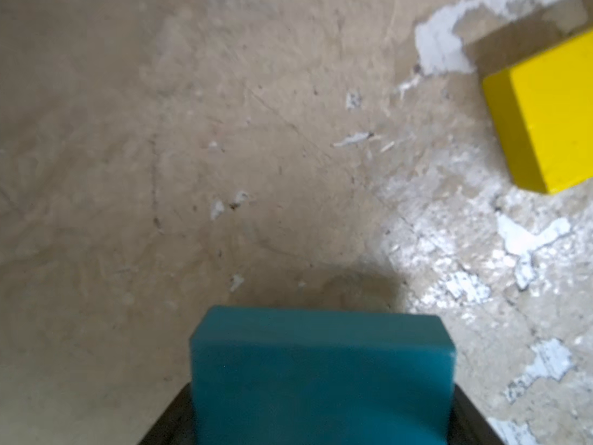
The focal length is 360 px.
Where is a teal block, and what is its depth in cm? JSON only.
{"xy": [308, 383], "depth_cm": 8.1}
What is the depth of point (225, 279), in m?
0.103
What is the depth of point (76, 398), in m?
0.107
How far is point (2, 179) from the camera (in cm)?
9.7
